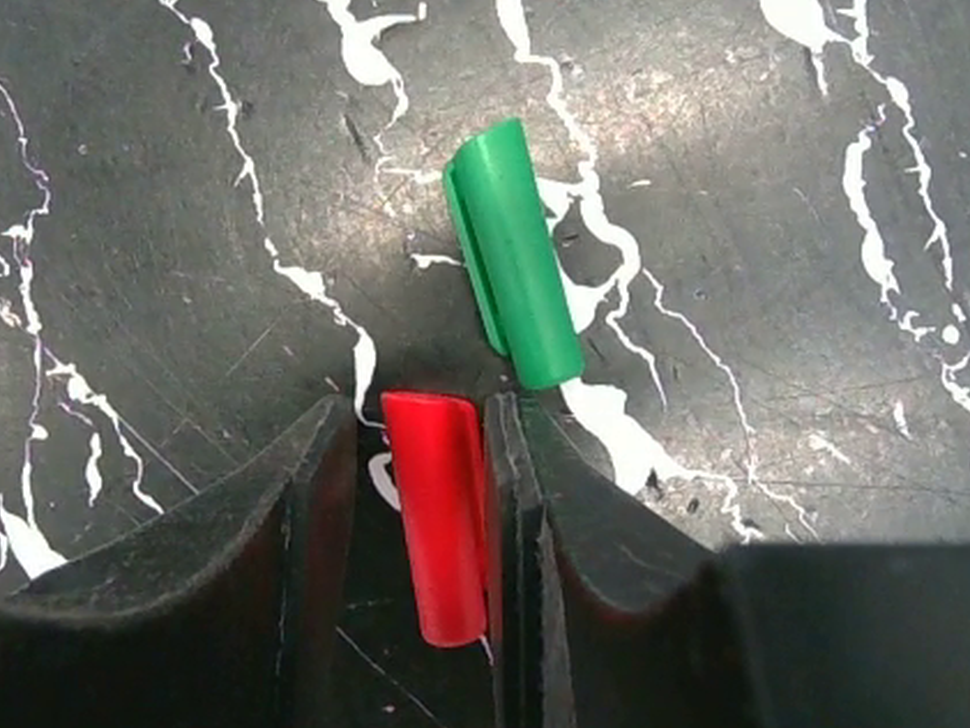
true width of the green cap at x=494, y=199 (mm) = 14
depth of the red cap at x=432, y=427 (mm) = 143
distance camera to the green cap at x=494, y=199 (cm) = 14.0
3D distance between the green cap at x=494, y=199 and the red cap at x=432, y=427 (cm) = 3.7
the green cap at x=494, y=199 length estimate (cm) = 4.0
